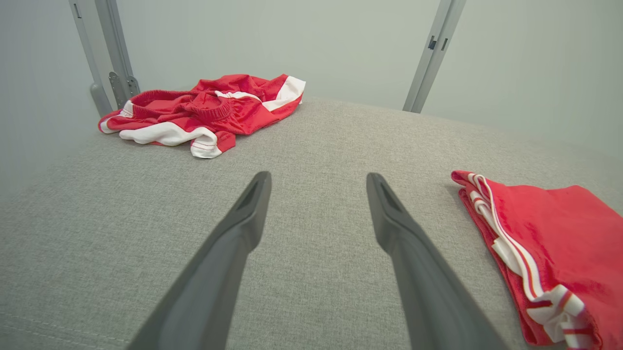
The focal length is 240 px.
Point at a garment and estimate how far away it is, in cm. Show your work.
Location: (236, 103)
Opposite edges: (120, 137), (301, 99)
Span in the image = sqrt((301 - 120)**2 + (137 - 99)**2) = 185 px
Real span ~ 26.6 cm
Depth = focal length * real span / span in the image = 240 * 26.6 / 185 = 34.5 cm
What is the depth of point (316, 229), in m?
0.23
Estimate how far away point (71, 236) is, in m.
0.19
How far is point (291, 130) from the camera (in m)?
0.36
